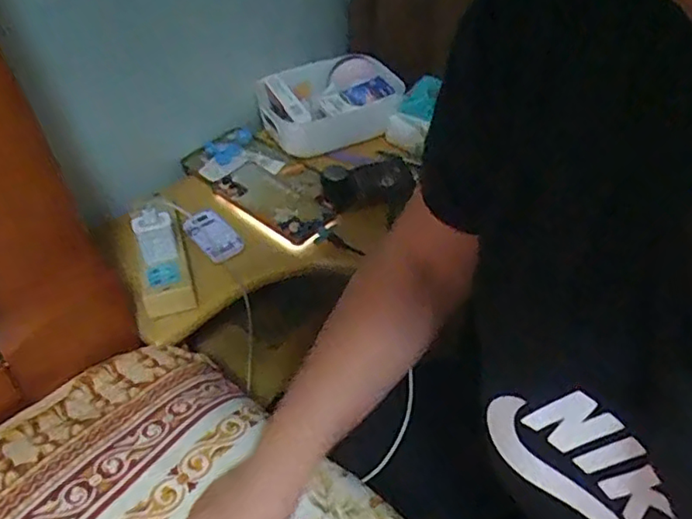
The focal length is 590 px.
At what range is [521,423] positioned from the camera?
0.975 ft

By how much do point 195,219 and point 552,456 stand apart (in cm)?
55.0

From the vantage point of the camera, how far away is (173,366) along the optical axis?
1.931 ft

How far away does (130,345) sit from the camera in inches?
24.12

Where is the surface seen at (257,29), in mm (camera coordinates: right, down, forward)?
(-119, -312, 798)

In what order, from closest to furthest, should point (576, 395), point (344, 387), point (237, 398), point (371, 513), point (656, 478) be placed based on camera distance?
point (656, 478) < point (576, 395) < point (344, 387) < point (371, 513) < point (237, 398)

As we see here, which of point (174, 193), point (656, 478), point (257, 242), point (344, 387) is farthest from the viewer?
point (174, 193)

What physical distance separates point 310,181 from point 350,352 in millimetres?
428

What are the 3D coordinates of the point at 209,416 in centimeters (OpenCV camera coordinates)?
(-12.2, 14.0, 52.5)

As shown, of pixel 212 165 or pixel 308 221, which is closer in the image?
pixel 308 221

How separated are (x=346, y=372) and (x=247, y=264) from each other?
30.8 centimetres

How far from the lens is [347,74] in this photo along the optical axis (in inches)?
35.50

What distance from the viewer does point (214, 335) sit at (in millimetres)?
827

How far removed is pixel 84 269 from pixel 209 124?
0.348m

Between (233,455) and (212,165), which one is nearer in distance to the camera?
(233,455)

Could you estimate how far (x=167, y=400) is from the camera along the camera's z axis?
54.1 centimetres

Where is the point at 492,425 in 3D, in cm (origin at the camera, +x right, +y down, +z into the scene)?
(8.0, 9.1, 32.3)

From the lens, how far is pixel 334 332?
450 millimetres

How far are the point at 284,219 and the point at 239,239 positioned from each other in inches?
2.44

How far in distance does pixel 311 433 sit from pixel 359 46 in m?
0.732

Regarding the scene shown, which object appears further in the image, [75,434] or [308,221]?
[308,221]

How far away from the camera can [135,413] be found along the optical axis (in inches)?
20.79

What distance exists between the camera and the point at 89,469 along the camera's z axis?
1.575 feet
